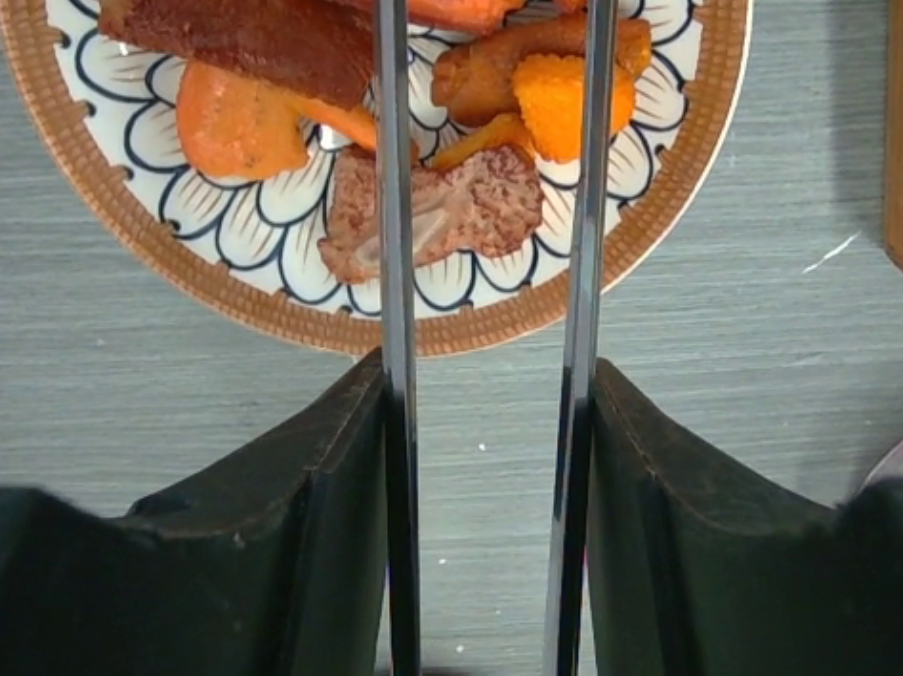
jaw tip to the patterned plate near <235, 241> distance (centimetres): 13.4
